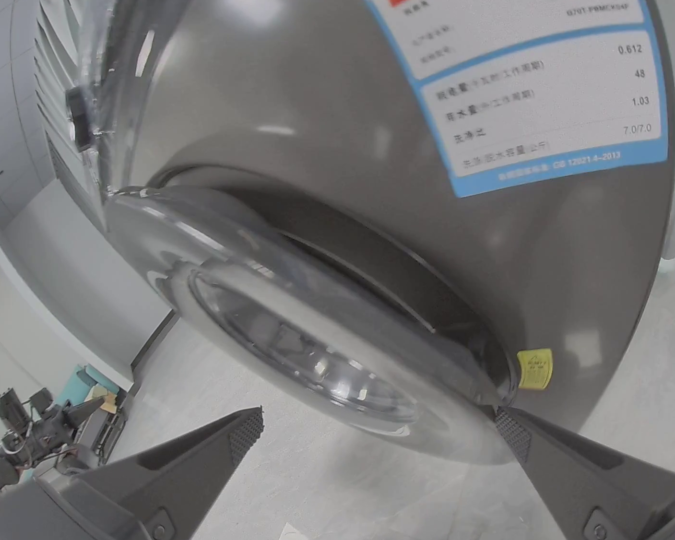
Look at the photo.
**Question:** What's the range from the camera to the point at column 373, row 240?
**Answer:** Close to 11.2 cm.

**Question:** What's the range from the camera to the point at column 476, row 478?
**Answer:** Close to 37.6 cm.

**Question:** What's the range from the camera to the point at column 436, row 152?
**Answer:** Close to 6.8 cm.

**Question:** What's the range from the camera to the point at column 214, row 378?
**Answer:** Close to 136.9 cm.

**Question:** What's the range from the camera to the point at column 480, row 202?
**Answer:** Close to 7.1 cm.

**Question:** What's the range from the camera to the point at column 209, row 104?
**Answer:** Close to 9.3 cm.

